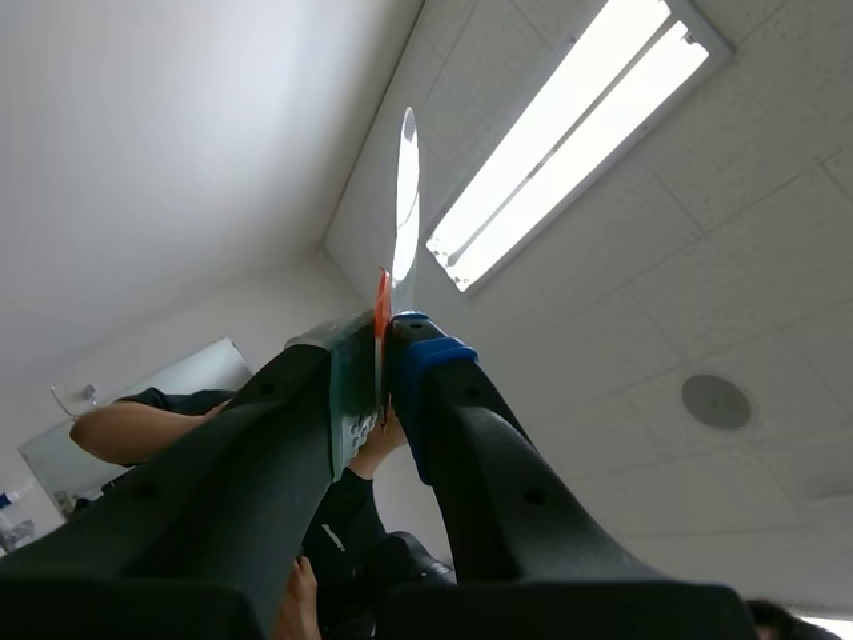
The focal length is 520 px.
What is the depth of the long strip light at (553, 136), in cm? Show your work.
Actual size: about 21.9 cm
Opposite edges: (527, 109), (589, 172)
Size in pixels = sqrt((589 - 527)^2 + (172 - 109)^2) = 88 px
Distance from the camera = focal length * actual size / size in pixels = 520 * 21.9 / 88 = 129.4 cm
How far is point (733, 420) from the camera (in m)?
1.397
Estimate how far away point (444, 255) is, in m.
1.852
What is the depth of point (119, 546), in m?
0.055
